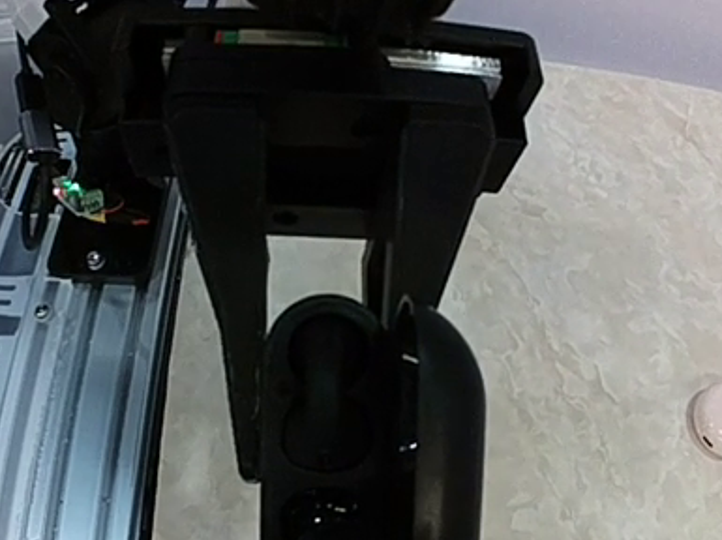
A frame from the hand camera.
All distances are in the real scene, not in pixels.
I'm wondering how far point (511, 390) is from point (479, 330).
=> 4.3cm
What's farther from the viewpoint: point (511, 390) or point (250, 274)?
=> Point (511, 390)
What is the depth value of point (387, 68)?
=> 13.5cm
How far off is point (248, 139) from whoever took this picture?
=> 12.5cm
